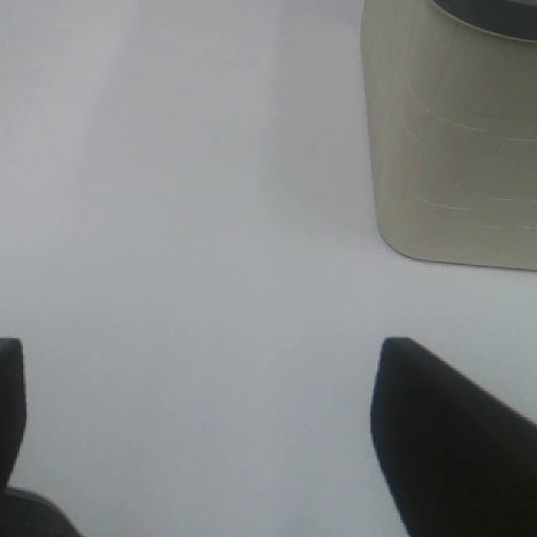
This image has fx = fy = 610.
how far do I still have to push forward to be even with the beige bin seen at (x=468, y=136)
23.0 cm forward.
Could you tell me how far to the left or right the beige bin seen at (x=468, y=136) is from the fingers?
15.3 cm right to line up with the beige bin seen at (x=468, y=136).
